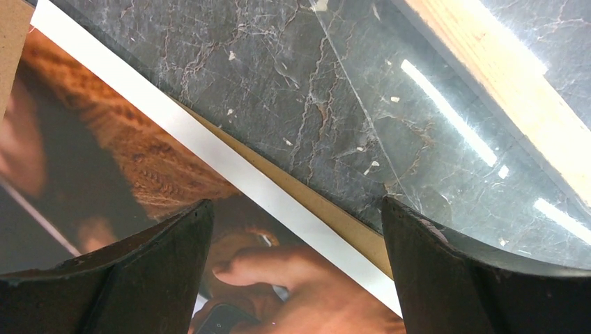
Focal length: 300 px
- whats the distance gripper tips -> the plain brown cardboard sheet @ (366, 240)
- 1.6 inches
